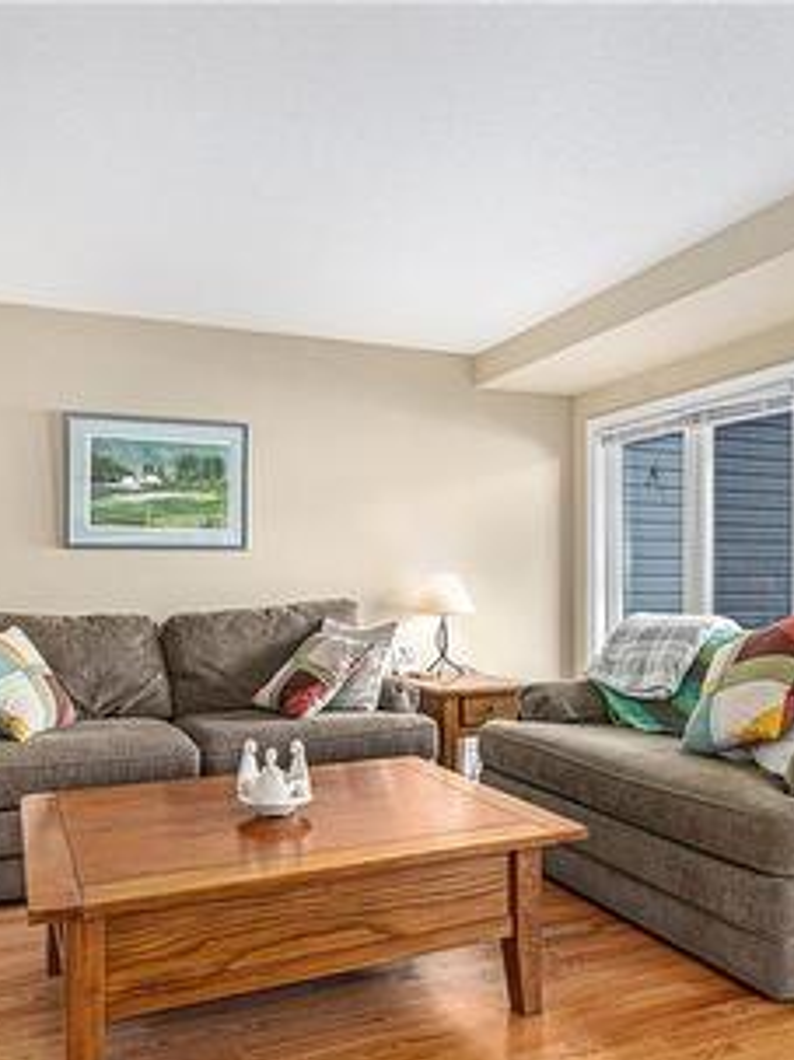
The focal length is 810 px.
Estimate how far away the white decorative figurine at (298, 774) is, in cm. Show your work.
Edge pixels: (295, 739), (301, 801)
True size ≈ 16.4 cm
Size in pixels = sqrt((301 - 295)^2 + (801 - 739)^2) = 62 px
Distance = focal length * true size / size in pixels = 810 * 16.4 / 62 = 214.3 cm
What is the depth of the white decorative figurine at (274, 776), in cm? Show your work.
Edge pixels: (272, 747), (272, 806)
True size ≈ 14.8 cm
Size in pixels = 806 - 747 = 59 px
Distance = focal length * true size / size in pixels = 810 * 14.8 / 59 = 203.2 cm
